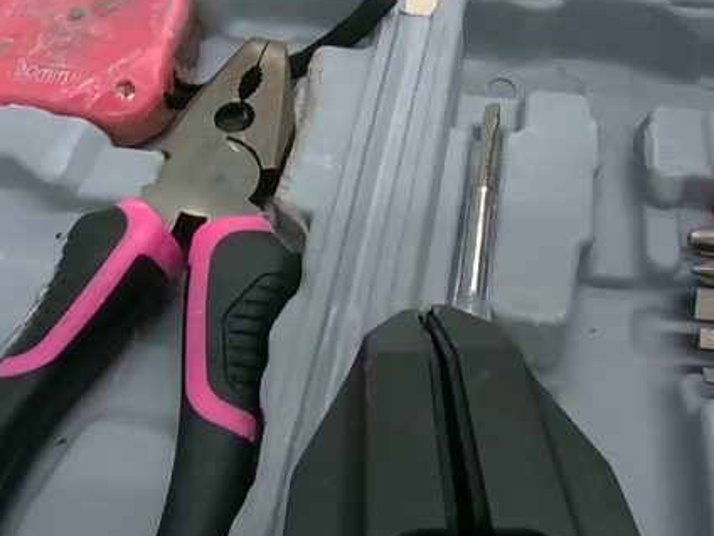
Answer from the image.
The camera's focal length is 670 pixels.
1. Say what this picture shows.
A close view of a grey moulded tool case holding pink-and-black pliers and other tools, with dark gripper jaws in the foreground.
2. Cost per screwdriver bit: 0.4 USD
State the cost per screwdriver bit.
The cost per screwdriver bit is 0.4 USD.
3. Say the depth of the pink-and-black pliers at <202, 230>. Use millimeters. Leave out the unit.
132
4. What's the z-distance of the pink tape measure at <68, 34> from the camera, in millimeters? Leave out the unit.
171
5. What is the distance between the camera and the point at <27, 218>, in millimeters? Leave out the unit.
154
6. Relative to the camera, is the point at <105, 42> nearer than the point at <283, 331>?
no
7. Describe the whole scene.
A grey plastic tool case with moulded recesses fills the view, and pink-and-black pliers lie on the left below a worn pink tape measure. A slim metal tool with a clear section sits near the middle, and the ends of several metal pieces show at the right edge. Dark gripper jaws reach in from the bottom.
